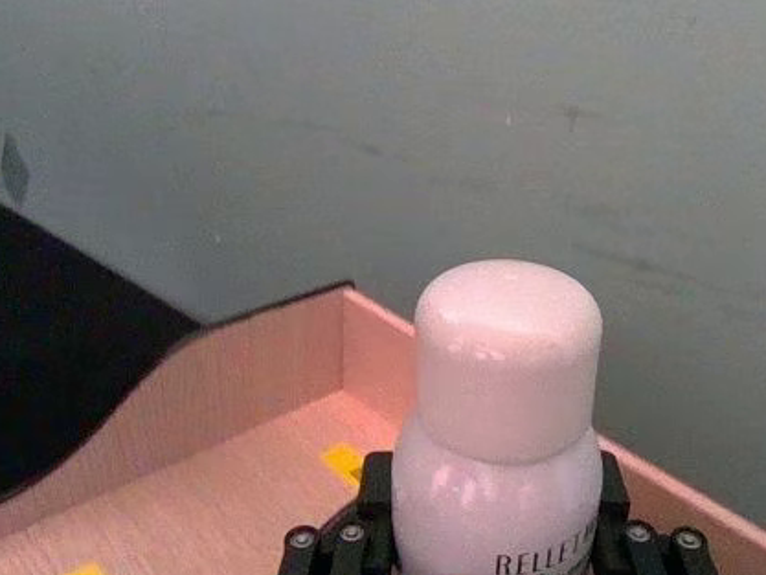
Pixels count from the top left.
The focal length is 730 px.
Input: The cap width?
1: 0.020m
2: 0.031m
3: 0.013m
Output: 2: 0.031m
